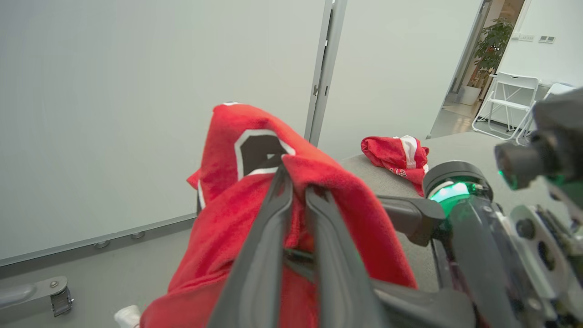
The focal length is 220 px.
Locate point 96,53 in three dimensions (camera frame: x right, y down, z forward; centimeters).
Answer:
(-42.8, -26.5, 46.1)

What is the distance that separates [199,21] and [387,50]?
74.0 centimetres

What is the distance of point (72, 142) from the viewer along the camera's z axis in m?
0.51

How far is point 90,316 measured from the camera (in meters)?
0.52

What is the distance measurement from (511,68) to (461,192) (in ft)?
13.15

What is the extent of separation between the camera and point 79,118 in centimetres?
50.0

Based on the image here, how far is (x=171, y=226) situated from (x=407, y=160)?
830 millimetres

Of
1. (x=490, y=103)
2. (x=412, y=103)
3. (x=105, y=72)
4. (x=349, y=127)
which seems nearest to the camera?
(x=105, y=72)

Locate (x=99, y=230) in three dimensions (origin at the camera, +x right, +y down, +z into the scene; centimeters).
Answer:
(-57.9, 16.9, 64.3)

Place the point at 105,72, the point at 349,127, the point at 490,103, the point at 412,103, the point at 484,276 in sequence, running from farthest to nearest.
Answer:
the point at 490,103 → the point at 412,103 → the point at 349,127 → the point at 105,72 → the point at 484,276

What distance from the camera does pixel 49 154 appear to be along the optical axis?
19.61 inches

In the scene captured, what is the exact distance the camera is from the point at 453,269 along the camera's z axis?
12.0cm

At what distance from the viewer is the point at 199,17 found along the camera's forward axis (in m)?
0.53

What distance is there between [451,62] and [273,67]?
1096 mm

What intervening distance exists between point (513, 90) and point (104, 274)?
4260mm

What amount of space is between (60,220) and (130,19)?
1.823ft

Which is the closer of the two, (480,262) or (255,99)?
(480,262)

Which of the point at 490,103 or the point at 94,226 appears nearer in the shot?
the point at 94,226

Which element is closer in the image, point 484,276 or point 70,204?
point 484,276

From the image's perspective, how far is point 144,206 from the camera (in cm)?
68.4

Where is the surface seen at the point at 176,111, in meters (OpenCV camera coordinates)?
(-0.318, -0.173, 0.609)

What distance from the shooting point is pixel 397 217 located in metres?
0.14

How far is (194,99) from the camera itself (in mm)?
618
